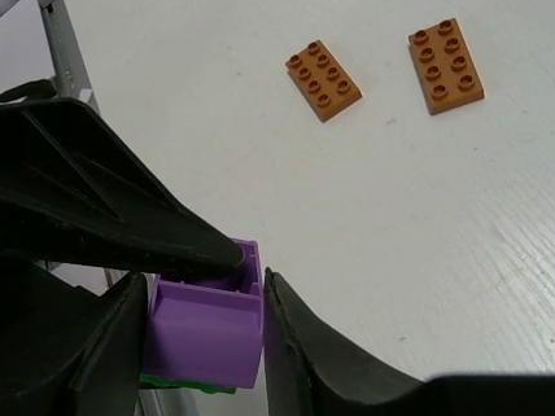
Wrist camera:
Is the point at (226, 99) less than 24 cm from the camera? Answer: No
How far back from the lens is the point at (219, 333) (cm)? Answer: 13.2
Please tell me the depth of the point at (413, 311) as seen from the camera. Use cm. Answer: 29.3
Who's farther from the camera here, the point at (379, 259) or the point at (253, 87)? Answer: point at (253, 87)
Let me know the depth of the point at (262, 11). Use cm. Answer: 45.0
